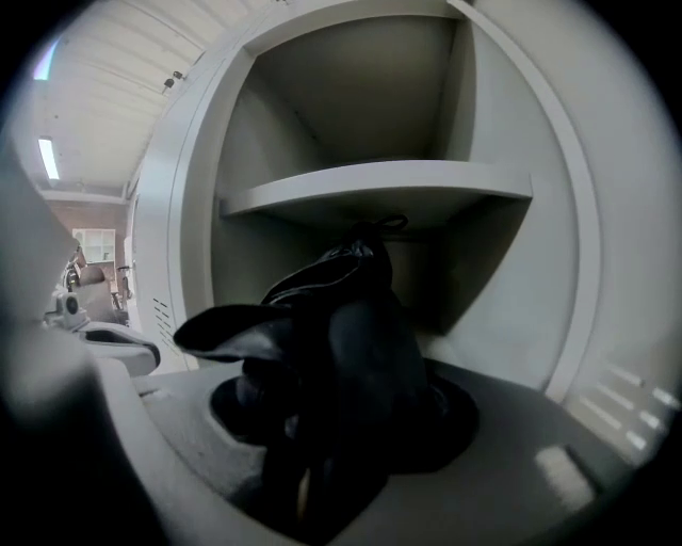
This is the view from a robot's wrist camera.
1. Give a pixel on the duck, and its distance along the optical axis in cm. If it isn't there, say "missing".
missing
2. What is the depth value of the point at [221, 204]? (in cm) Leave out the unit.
12.8
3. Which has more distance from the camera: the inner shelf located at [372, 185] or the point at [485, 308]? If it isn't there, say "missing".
point at [485, 308]
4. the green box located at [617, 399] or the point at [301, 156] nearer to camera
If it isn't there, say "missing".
missing
